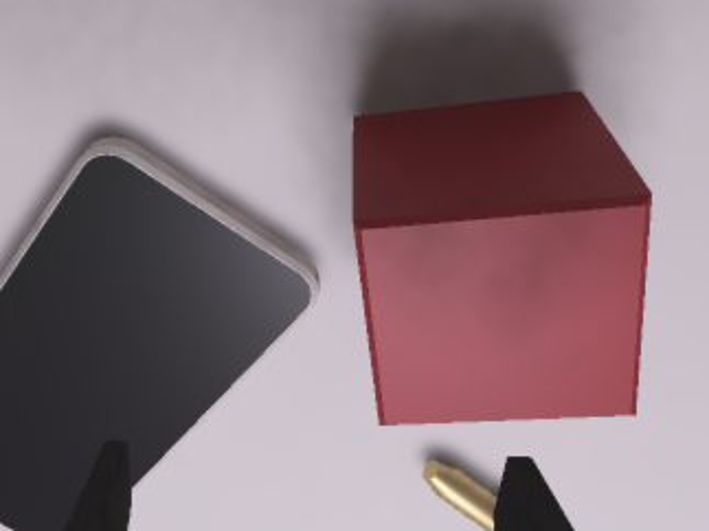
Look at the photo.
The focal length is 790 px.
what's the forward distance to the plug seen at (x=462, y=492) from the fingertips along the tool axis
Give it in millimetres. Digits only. 76
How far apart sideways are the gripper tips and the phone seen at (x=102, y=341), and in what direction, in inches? 2.2 to the left
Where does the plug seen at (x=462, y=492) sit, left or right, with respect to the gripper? right
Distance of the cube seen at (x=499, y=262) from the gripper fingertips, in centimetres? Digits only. 5.3
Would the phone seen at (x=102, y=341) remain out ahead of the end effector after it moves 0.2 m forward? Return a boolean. false
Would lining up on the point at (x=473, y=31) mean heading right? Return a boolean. true
